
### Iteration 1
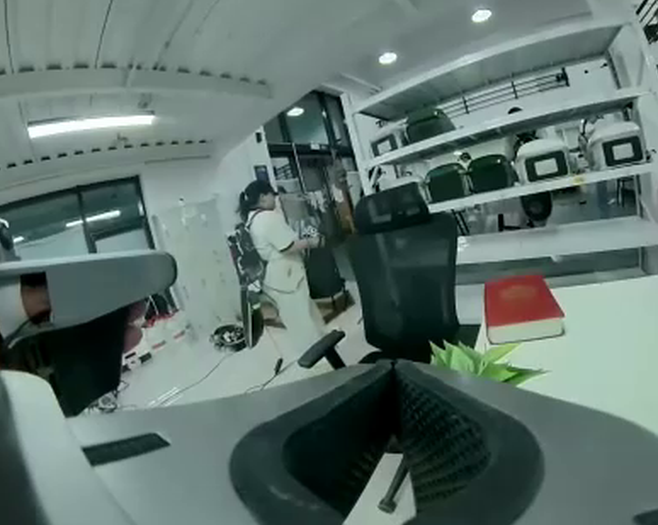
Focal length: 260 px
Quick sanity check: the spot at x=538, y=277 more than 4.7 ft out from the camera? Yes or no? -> no

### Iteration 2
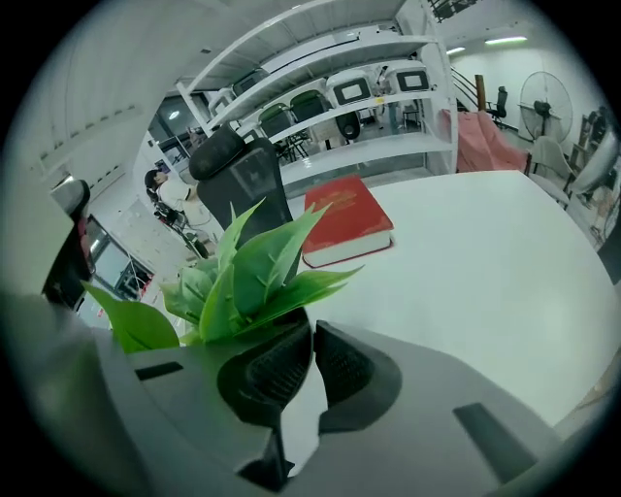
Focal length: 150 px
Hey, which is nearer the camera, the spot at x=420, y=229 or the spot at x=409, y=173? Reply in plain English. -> Looks like the spot at x=420, y=229.
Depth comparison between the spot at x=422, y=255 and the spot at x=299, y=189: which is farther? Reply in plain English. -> the spot at x=299, y=189
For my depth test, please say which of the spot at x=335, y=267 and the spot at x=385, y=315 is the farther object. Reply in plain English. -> Probably the spot at x=335, y=267.
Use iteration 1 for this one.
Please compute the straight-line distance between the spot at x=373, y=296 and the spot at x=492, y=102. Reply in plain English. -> About 23.3 ft, straight-line.
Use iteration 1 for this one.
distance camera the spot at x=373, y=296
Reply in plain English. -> Somewhere near 3.7 ft.

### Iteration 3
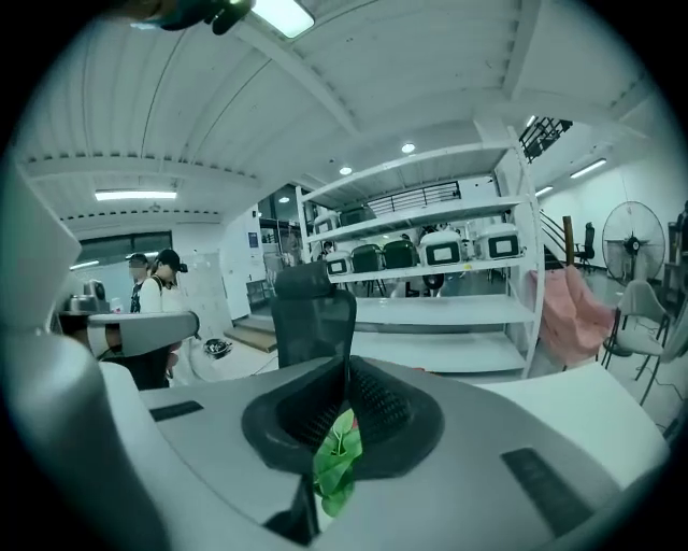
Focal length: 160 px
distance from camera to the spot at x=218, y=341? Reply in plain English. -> That's 7.8 ft.
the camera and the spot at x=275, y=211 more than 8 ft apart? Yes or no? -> yes
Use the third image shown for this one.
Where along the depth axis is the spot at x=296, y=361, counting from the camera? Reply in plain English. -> Around 2.6 ft.
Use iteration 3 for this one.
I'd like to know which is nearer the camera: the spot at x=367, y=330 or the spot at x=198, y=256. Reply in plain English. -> Pretty sure it's the spot at x=367, y=330.
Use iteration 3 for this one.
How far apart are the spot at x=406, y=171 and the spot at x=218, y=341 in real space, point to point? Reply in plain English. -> Approximately 12.1 ft.
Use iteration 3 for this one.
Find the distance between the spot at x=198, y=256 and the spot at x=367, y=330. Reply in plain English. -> Around 11.8 ft.
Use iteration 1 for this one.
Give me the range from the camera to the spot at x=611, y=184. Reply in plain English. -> About 7.8 ft.
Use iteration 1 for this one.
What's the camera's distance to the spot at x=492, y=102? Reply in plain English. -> Roughly 16.6 ft.
